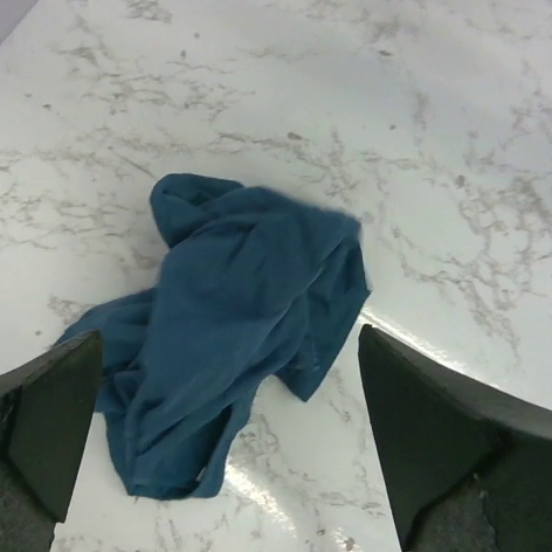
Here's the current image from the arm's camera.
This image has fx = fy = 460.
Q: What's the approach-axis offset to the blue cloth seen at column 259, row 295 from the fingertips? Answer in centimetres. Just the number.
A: 12.3
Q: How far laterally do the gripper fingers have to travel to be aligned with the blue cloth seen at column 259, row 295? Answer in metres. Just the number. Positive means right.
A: +0.020
